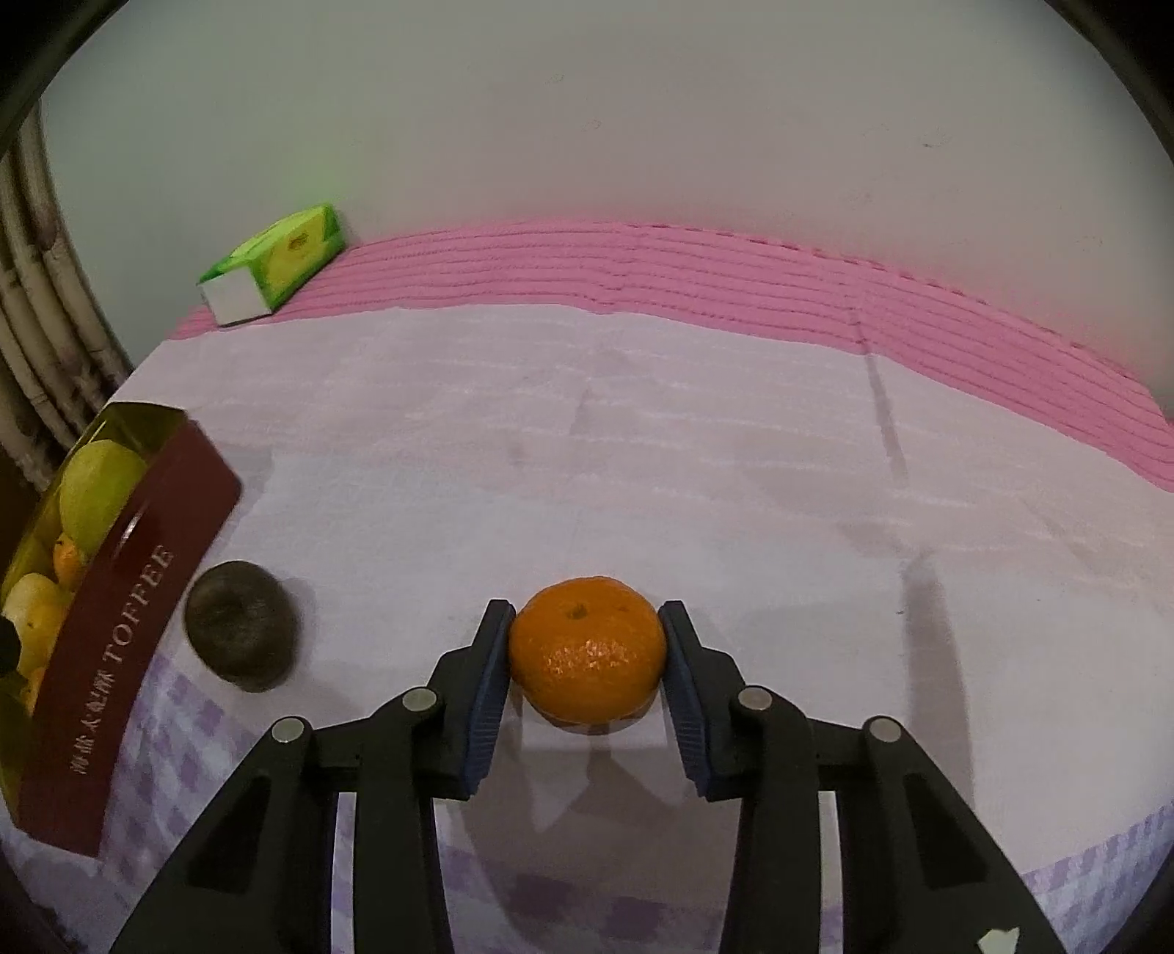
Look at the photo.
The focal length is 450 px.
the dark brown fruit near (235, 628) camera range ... 4 in
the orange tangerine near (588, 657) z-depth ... 3 in
